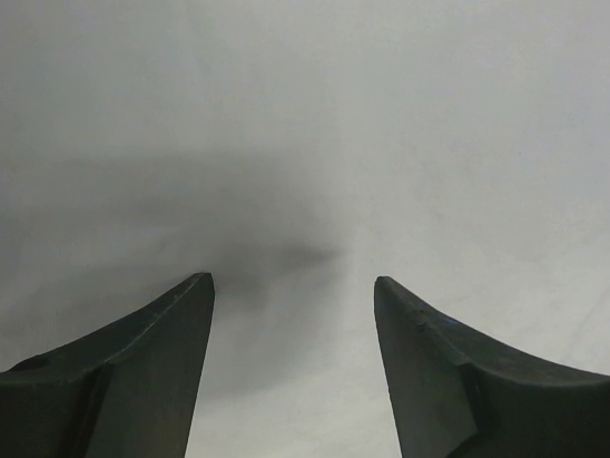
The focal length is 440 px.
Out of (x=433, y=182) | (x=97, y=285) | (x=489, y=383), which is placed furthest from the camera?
(x=433, y=182)

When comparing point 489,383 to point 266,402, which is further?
point 266,402

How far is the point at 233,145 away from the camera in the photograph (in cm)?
13.5

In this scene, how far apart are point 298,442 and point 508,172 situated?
0.495 feet

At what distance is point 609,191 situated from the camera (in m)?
0.220

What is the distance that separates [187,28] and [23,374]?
0.309ft

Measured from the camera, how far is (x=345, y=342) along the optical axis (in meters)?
0.185

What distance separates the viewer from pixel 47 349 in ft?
0.443

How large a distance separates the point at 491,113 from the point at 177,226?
12.6 centimetres

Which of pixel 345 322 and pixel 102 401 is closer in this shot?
pixel 102 401

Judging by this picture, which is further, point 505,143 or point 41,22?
point 505,143

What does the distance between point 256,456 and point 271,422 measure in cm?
1.9

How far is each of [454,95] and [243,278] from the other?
10.2cm

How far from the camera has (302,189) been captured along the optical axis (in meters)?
0.150

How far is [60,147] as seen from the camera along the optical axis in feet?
0.380

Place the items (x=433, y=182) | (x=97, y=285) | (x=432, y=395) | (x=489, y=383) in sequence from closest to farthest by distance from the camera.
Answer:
(x=489, y=383) < (x=432, y=395) < (x=97, y=285) < (x=433, y=182)

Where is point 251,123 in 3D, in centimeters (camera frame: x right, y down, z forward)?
(-1.7, -3.3, 13.4)

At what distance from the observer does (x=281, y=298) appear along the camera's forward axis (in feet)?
0.536

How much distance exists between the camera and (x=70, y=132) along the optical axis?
116 mm

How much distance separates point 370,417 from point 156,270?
13.2 centimetres

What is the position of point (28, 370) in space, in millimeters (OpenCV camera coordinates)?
(-44, 23, 68)

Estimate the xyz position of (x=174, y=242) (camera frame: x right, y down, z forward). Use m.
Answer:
(-0.042, 0.004, 0.139)

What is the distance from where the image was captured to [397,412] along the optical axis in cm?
11.7
